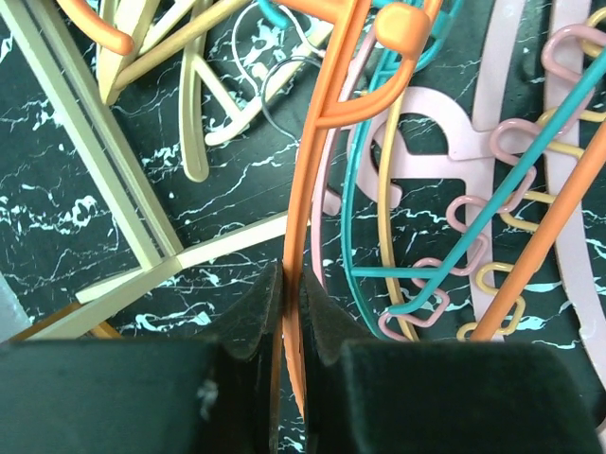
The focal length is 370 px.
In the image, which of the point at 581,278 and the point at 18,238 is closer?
the point at 581,278

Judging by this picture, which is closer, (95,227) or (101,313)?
(101,313)

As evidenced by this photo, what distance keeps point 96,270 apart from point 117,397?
40.5 cm

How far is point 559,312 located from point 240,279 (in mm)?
240

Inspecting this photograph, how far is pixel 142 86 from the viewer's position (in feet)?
0.98

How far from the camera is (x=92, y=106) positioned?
28.7cm

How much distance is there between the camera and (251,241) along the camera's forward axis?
276 mm

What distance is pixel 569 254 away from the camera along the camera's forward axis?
0.22 m

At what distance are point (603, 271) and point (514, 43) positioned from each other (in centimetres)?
15.2

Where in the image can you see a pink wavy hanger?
(506, 200)

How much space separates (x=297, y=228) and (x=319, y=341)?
57mm

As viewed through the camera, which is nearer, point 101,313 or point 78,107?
point 101,313

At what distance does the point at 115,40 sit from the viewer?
108mm

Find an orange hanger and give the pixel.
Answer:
(308, 189)

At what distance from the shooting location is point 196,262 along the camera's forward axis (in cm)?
30.2

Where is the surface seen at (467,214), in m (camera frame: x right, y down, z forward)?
(0.111, -0.010, 0.239)

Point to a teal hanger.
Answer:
(388, 271)

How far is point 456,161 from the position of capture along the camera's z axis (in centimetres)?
23.2

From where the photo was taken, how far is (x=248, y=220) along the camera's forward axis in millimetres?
305

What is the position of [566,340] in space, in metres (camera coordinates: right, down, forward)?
(0.185, 0.076, 0.251)
